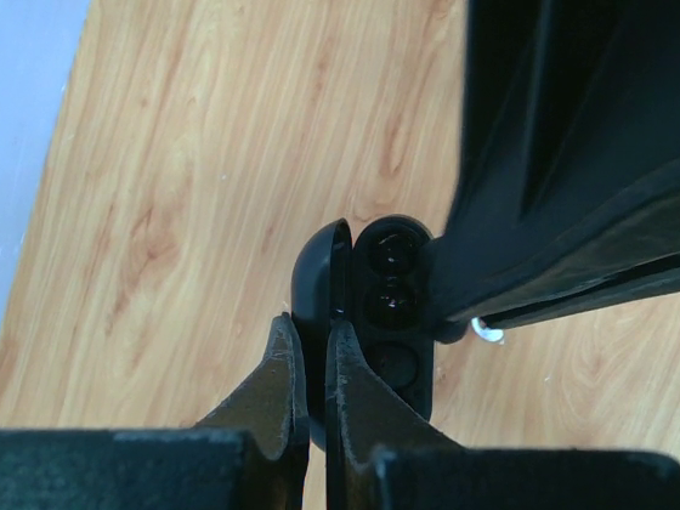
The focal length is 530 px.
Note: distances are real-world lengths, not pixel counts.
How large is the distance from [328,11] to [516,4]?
1.281 ft

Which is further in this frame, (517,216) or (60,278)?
(60,278)

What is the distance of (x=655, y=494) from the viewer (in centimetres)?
3.2

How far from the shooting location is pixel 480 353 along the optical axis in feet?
1.301

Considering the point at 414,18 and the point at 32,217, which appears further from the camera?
the point at 32,217

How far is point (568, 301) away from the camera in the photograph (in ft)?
0.315

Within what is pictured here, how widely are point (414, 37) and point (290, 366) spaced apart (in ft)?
1.248

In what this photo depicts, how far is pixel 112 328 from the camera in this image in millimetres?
490

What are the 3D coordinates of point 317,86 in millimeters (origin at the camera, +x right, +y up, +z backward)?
(-19, 141, -444)

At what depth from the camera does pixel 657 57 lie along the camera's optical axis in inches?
2.62

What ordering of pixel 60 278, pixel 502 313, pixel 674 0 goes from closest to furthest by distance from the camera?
pixel 674 0 → pixel 502 313 → pixel 60 278

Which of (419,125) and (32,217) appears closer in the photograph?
(419,125)

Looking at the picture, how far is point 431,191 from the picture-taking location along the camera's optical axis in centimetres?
41.3

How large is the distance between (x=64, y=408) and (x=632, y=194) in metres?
0.557

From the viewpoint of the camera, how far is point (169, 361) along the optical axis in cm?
47.1

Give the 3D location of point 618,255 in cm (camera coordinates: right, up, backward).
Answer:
(3.7, 0.0, -7.1)

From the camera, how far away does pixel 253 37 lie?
1.518 ft

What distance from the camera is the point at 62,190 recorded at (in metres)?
0.513

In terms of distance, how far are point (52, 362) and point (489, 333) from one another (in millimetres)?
416

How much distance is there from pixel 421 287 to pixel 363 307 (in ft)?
0.057

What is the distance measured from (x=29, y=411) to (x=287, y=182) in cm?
35.2

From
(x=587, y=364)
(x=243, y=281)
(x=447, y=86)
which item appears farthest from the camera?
(x=243, y=281)

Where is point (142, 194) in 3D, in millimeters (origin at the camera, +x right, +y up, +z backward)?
(-185, 56, -487)
